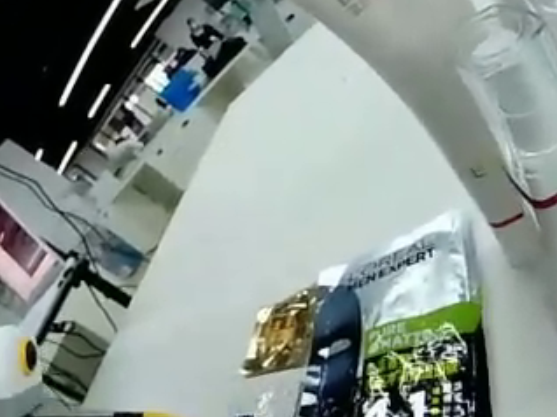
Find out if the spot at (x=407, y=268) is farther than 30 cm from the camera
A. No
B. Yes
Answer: A. No
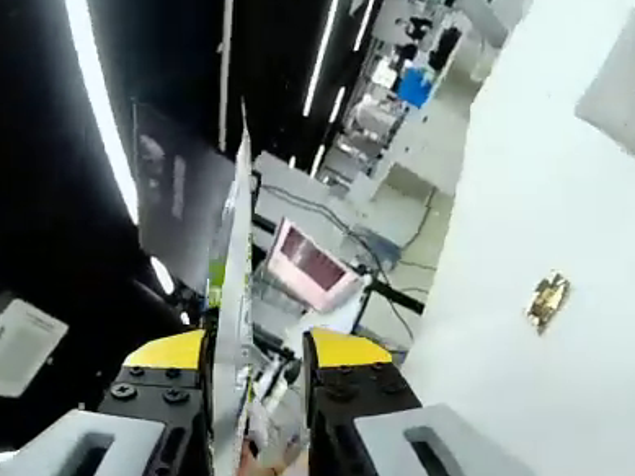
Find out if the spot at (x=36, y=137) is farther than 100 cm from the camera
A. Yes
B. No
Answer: A. Yes
